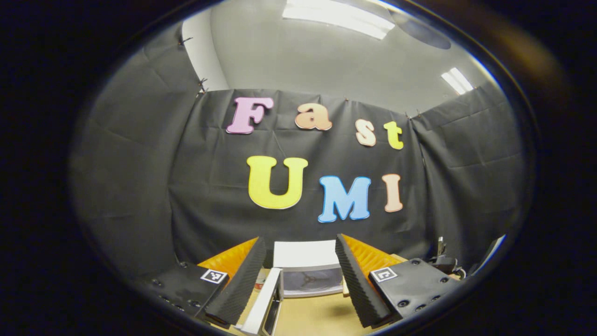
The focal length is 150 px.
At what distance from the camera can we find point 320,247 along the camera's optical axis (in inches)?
23.47

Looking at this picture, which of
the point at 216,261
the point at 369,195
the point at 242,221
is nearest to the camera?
the point at 216,261

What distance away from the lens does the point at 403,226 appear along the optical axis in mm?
838

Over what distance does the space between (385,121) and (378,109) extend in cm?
14.4

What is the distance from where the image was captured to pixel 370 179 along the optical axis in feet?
3.019

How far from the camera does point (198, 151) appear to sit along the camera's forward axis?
770mm

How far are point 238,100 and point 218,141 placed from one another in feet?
1.264

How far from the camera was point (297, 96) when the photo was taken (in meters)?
1.011

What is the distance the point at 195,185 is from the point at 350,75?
2.566 meters

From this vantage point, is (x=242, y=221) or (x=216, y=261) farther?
(x=242, y=221)

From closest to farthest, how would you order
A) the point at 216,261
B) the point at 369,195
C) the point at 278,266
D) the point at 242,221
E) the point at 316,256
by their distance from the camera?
1. the point at 216,261
2. the point at 278,266
3. the point at 316,256
4. the point at 242,221
5. the point at 369,195

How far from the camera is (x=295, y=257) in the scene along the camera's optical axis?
1.606ft

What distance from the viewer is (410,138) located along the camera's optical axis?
1067 mm

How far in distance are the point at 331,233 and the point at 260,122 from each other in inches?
35.87

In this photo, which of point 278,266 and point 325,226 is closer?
point 278,266

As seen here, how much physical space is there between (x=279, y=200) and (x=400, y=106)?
2.944 meters

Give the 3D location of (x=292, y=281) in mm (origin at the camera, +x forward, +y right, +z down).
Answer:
(519, -28, 587)

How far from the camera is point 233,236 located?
2.251ft

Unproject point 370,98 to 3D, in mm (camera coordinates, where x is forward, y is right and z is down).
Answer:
(2209, 1318, -1503)

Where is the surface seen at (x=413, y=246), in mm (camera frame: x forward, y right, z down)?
(766, 908, 674)

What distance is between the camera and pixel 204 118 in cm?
83.6

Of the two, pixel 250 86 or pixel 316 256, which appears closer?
pixel 316 256

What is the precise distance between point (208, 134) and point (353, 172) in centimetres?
98.5
